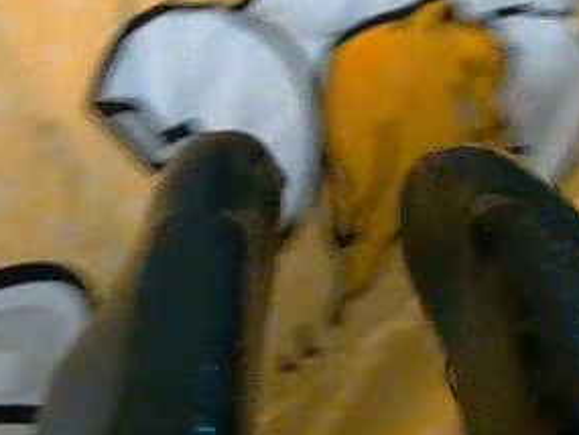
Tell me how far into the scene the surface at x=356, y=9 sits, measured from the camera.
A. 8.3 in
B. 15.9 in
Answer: B.
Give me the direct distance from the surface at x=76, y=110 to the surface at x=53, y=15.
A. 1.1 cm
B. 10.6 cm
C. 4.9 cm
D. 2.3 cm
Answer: C.
